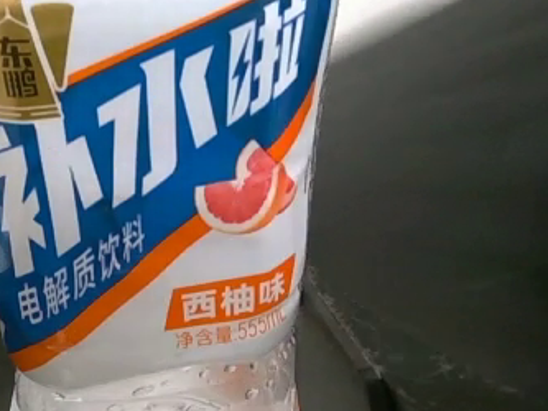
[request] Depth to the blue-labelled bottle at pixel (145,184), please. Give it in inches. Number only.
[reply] 3.8
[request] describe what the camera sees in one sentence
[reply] A close-up of a clear plastic drink bottle with a blue, white and orange label carrying Chinese text and a picture of cut grapefruit, against a dark grey surface.
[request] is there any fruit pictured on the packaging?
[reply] Yes, cut grapefruit.
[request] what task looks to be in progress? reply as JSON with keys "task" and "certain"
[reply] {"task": "possibly approaching or handling a drink bottle", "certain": false}
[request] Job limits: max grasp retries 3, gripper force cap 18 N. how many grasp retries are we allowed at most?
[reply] At most 3 grasp retries are allowed.
